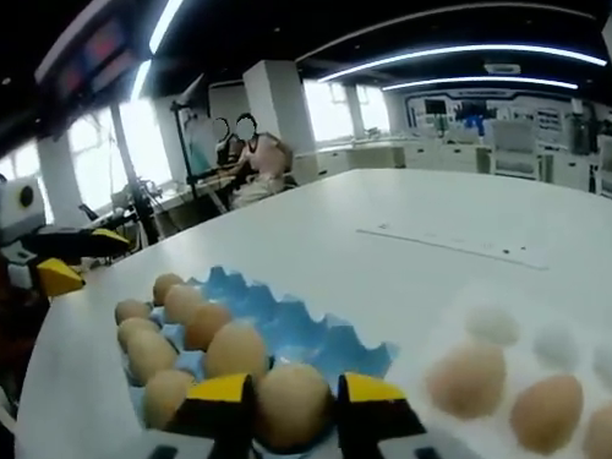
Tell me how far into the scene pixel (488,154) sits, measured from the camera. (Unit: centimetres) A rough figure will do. 184 centimetres, roughly.
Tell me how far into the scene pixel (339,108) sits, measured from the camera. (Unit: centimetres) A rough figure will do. 555 centimetres, roughly.
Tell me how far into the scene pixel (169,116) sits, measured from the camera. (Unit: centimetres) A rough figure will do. 380 centimetres, roughly.
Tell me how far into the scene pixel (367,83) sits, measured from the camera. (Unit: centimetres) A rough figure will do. 573 centimetres, roughly.
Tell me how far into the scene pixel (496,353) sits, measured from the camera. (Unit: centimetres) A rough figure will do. 9 centimetres, roughly.
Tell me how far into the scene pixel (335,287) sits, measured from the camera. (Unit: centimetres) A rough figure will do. 26 centimetres, roughly.
